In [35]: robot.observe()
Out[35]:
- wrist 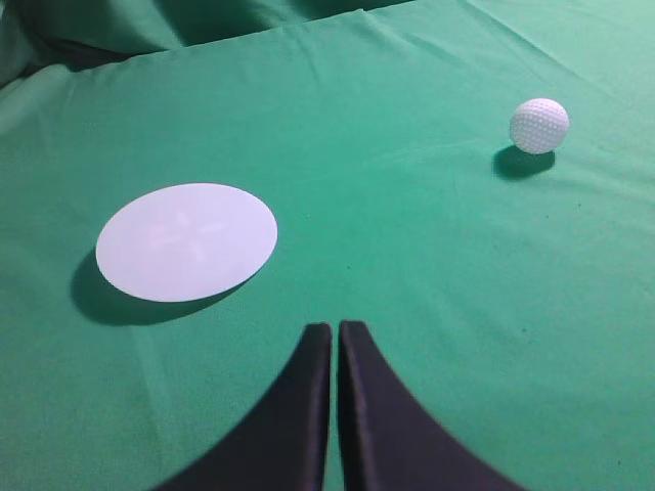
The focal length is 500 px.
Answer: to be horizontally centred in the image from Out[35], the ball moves left.
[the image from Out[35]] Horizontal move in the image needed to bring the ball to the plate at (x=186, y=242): left.
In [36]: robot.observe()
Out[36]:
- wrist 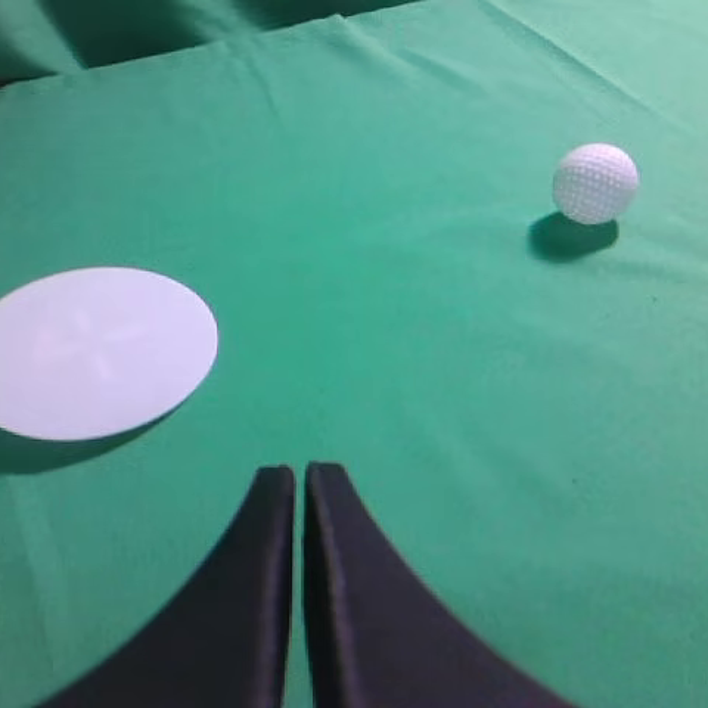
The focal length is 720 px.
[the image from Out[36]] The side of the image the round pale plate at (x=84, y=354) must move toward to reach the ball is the right.
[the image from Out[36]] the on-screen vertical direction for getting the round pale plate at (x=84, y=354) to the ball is up
